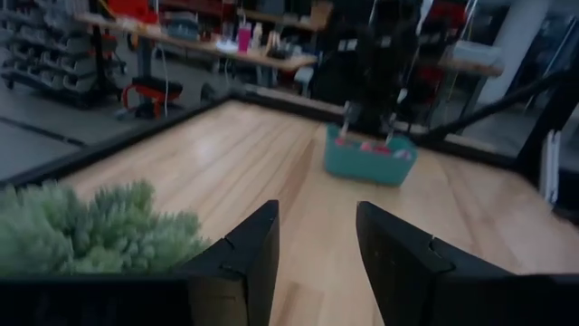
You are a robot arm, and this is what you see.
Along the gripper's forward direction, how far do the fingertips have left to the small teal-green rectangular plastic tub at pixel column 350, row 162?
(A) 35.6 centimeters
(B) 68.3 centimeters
A
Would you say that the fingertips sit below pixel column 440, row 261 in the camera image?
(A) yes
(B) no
B
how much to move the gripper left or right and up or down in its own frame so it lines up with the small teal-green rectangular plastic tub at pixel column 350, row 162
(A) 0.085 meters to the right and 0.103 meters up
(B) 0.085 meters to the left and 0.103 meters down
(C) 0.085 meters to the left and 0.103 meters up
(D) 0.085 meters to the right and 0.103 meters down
D
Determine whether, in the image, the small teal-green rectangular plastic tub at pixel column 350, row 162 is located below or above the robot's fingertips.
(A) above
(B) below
A
